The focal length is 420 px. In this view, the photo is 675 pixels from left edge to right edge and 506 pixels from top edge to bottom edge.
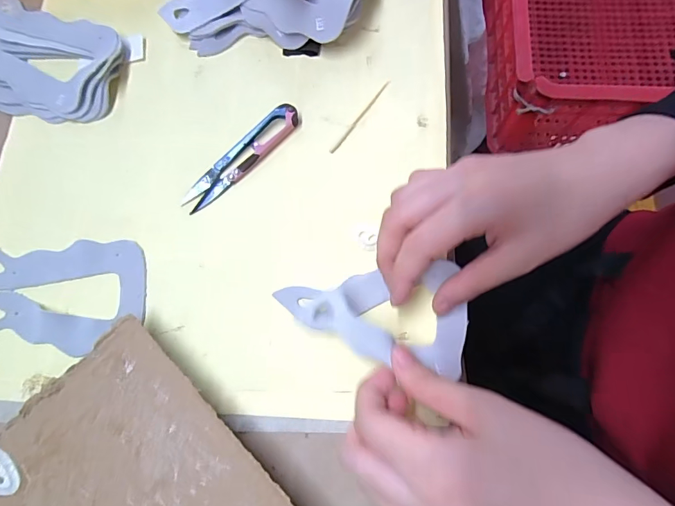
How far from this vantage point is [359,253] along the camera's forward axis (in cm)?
27.6

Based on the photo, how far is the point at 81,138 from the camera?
0.30 meters

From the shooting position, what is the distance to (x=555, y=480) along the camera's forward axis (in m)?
0.17

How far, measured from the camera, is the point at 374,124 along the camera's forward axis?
0.30m

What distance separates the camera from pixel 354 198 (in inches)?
11.21

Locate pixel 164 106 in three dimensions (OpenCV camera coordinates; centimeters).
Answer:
(-12.7, -10.7, 30.7)

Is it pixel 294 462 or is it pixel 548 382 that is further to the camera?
pixel 548 382

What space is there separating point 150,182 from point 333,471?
22.4 cm

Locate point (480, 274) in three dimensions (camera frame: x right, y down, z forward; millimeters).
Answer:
(80, 12, 235)

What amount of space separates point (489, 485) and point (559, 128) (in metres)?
0.57

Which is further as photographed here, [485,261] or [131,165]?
[131,165]

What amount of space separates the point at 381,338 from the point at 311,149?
0.469ft

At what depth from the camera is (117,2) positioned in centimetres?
33.2

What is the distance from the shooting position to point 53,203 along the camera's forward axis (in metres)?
0.29

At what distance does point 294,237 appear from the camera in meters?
0.28

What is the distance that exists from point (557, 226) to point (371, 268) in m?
0.11

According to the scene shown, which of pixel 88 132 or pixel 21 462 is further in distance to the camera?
pixel 88 132

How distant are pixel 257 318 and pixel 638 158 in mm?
239

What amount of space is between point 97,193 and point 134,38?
0.410ft

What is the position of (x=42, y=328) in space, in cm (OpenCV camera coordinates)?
(-19.2, 4.9, 27.2)

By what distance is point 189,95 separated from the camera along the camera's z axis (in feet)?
1.02

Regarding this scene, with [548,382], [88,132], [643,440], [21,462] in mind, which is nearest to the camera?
[21,462]

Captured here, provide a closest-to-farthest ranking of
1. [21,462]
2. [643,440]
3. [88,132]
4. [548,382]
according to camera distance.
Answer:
[21,462], [643,440], [88,132], [548,382]
